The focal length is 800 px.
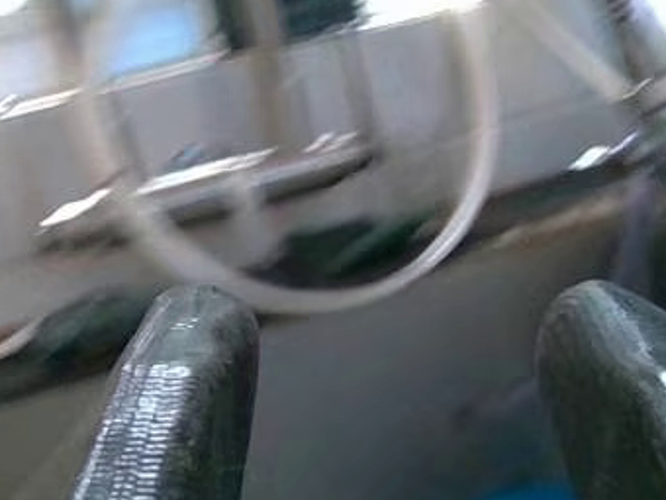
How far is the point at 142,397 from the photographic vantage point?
0.224 feet

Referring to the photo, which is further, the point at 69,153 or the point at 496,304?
the point at 496,304

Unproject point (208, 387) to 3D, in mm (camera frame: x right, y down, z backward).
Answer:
(-12, 13, -72)

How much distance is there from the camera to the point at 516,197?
20.27 inches

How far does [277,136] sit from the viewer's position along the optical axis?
43.6cm

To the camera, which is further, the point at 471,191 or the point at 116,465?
the point at 471,191

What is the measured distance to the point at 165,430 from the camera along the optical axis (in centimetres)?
6.5

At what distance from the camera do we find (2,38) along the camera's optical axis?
1.618 ft

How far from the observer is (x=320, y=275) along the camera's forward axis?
439 mm

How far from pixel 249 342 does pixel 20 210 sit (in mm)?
370

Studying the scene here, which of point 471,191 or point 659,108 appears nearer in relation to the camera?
point 659,108

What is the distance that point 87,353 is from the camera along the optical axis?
41.3 cm

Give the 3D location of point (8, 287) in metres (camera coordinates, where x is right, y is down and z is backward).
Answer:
(-0.183, 0.021, -0.440)

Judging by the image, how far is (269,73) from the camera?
42.9 centimetres

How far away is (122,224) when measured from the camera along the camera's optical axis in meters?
0.405

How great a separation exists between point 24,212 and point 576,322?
389mm

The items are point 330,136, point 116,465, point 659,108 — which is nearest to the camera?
point 116,465

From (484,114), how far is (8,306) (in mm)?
305

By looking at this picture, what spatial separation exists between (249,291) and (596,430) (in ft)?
1.089

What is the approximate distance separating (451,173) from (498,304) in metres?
0.086

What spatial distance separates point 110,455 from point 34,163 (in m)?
0.393

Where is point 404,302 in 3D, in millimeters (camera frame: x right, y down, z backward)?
(41, 31, -453)

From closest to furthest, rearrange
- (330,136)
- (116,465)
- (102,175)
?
1. (116,465)
2. (102,175)
3. (330,136)
